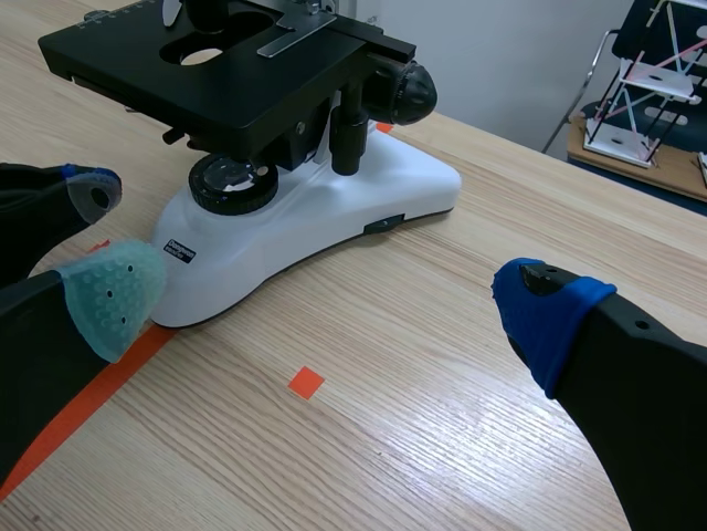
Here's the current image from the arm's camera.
[request] Give me the range from the camera to pixel column 394, row 483. Give it in millimeters. A rough figure will do.
[reply] Somewhere near 276 millimetres.
[request] Determine the additional camera distance of pixel column 578, row 135 over pixel column 431, row 162. Give it in millimeters. A rough figure will do.
[reply] About 664 millimetres further away.
[request] Pixel column 394, row 483 is how far from pixel column 77, row 77 in millimeters? A rough figure will do.
[reply] Estimated: 299 millimetres.
